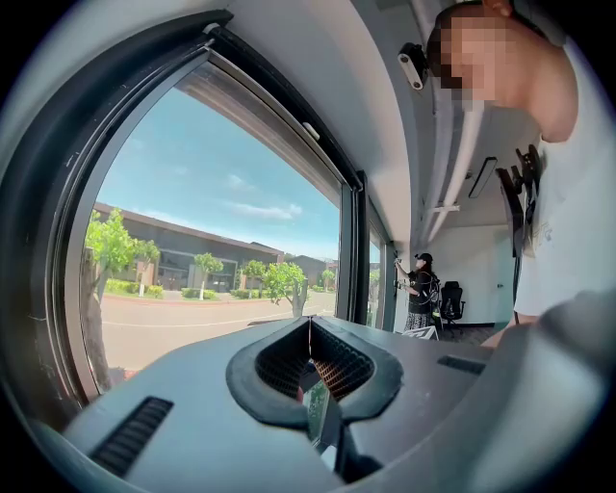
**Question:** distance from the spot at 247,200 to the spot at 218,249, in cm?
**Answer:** 15.3

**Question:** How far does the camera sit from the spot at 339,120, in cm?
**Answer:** 48.0

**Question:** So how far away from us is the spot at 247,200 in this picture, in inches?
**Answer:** 14.6

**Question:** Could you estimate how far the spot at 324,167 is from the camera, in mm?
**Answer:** 641

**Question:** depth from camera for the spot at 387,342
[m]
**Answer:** 0.065

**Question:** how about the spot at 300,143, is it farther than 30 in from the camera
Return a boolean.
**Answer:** false

